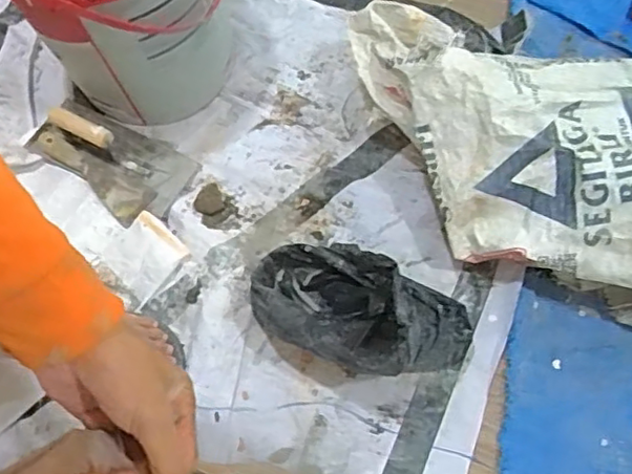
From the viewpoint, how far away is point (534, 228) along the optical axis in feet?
2.680

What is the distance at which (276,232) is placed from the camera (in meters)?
0.950

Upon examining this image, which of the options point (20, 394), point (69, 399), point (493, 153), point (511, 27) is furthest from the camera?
point (511, 27)

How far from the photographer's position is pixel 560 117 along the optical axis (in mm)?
799

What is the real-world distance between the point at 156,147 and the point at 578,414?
0.725 metres

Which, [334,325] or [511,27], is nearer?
[334,325]

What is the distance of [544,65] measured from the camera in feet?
2.855

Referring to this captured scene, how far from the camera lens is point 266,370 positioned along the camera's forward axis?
87.2 cm

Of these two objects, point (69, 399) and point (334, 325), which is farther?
point (334, 325)

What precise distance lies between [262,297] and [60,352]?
1.543ft

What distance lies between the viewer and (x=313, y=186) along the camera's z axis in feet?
3.173

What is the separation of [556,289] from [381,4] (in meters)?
0.486

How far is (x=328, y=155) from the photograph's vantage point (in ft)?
3.228

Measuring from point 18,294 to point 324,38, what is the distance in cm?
83.5

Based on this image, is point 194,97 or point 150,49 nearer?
point 150,49

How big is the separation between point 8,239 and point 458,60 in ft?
2.056

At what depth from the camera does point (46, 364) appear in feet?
1.174

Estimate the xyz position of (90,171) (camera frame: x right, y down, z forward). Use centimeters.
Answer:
(-34.5, -10.0, 96.4)

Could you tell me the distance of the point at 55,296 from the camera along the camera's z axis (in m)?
0.335

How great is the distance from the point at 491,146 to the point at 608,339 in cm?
31.5

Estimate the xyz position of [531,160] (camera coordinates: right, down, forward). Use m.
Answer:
(0.272, -0.096, 0.793)

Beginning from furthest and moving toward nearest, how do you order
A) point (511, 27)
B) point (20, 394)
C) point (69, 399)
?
point (511, 27) > point (20, 394) > point (69, 399)

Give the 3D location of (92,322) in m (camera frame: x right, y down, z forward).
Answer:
(-0.122, 0.047, 0.345)
